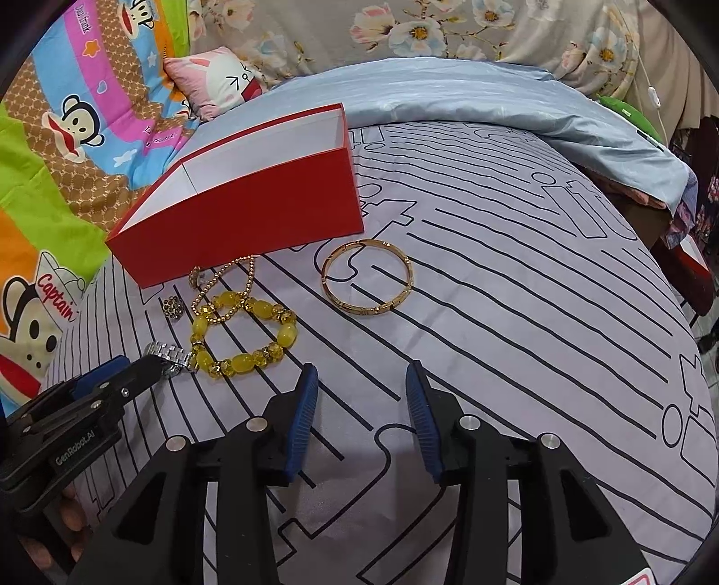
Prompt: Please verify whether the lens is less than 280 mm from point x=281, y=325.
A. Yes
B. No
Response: A

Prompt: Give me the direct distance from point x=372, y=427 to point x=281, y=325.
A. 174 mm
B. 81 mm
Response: B

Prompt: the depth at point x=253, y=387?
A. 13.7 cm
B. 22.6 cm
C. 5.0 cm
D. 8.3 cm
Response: A

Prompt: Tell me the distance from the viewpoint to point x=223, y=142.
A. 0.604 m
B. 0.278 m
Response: B

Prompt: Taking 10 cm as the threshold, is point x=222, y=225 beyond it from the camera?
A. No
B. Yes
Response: B

